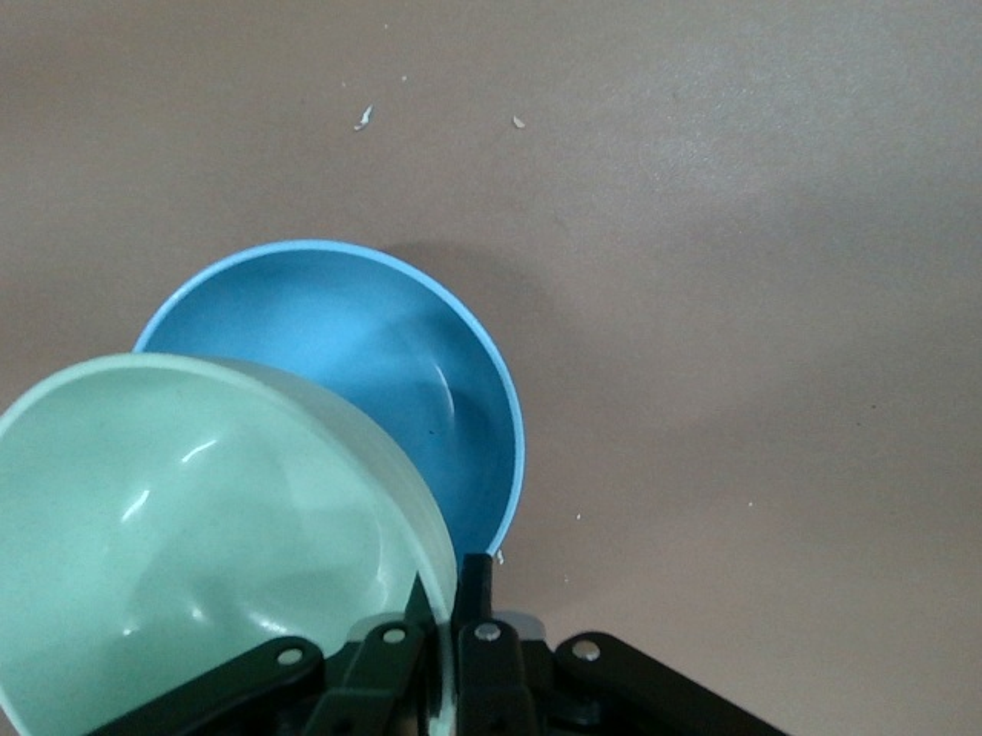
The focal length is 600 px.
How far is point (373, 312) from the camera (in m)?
0.22
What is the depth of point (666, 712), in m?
0.09
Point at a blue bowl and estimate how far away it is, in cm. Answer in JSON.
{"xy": [370, 353], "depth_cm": 22.8}
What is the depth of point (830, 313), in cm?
23.3
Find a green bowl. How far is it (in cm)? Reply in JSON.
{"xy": [186, 537], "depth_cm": 17.8}
